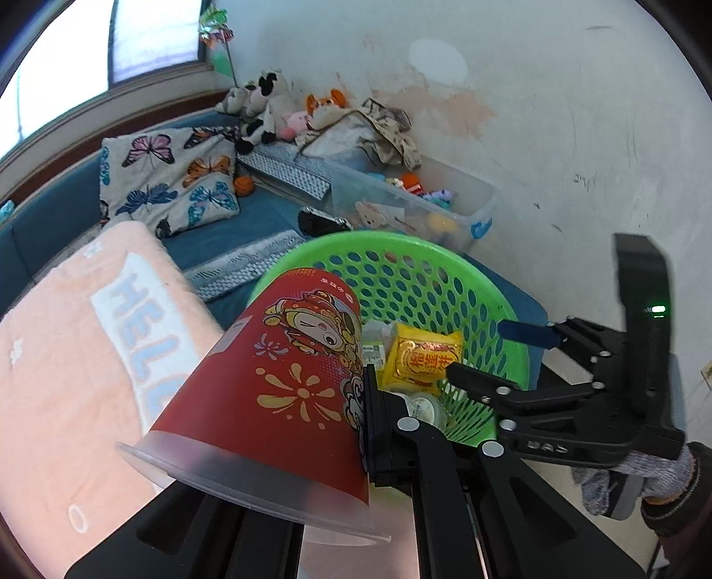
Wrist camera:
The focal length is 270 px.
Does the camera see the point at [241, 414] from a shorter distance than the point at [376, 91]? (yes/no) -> yes
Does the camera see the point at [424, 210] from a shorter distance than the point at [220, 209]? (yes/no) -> yes
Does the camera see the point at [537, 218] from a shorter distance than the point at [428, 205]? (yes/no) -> no
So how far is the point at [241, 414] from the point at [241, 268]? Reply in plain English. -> It's about 0.72 m.
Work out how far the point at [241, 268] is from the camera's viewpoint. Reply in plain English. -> It's roughly 0.71 m from the lens.
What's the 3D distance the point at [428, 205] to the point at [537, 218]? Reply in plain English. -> About 0.38 m, straight-line.
